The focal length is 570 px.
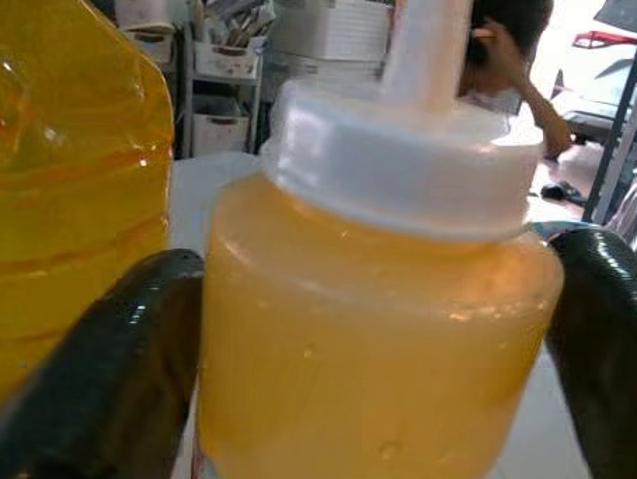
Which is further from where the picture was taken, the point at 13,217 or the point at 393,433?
the point at 13,217

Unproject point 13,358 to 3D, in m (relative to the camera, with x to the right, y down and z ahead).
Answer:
(-0.064, 0.025, 0.122)

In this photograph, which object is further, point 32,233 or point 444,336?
point 32,233

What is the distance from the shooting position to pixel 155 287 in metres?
0.076

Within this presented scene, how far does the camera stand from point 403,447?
0.235 feet

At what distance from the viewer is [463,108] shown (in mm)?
72

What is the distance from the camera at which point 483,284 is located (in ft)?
0.218

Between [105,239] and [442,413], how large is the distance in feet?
0.277

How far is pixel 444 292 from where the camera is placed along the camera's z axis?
6.4 cm

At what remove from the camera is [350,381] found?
0.219ft

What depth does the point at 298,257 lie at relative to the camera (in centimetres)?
6.6

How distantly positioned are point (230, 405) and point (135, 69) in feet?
0.261

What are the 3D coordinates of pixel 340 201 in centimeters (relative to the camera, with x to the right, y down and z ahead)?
(0.3, -0.4, 6.6)

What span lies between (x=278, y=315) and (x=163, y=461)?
25mm

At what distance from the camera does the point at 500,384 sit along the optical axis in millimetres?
72

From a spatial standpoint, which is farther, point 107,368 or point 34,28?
point 34,28

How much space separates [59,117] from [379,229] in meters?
0.077

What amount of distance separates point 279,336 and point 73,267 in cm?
7.1

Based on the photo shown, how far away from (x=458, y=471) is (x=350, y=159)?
0.150 ft

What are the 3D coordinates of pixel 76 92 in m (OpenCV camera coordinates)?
(-0.048, -0.029, 0.115)

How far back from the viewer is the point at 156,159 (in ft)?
0.424
